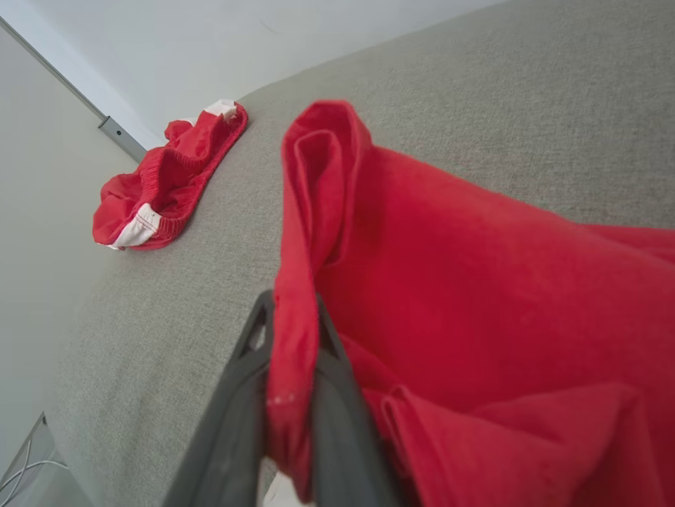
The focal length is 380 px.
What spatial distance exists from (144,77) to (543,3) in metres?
0.827

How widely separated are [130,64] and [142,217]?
2.155 feet

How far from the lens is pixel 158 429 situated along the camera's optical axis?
8.72 inches

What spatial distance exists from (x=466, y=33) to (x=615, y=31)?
0.323 feet

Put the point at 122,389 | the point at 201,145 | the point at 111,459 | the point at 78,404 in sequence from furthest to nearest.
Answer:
1. the point at 201,145
2. the point at 78,404
3. the point at 122,389
4. the point at 111,459

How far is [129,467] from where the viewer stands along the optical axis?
218mm

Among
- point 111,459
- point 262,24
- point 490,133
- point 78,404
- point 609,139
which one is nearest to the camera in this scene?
point 609,139

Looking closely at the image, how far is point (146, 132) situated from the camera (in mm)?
980

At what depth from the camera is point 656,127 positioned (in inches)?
5.85

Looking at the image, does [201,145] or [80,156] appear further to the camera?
[80,156]

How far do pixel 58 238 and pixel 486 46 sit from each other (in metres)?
0.997

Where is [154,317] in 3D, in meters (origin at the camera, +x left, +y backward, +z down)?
(0.151, -0.294, 0.051)

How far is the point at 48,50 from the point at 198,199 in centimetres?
83.7

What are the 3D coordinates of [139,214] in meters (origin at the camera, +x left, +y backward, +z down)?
(0.179, -0.330, -0.036)

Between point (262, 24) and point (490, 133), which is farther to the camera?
point (262, 24)

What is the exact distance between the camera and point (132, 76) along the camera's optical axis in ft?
2.714

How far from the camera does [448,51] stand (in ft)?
0.872

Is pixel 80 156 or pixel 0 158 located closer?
pixel 0 158

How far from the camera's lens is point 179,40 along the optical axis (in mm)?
705

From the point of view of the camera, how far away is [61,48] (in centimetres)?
83.1

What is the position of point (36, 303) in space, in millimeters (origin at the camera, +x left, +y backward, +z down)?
(717, -818, 114)

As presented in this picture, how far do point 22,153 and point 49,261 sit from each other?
0.839 ft

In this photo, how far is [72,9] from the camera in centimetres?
72.8
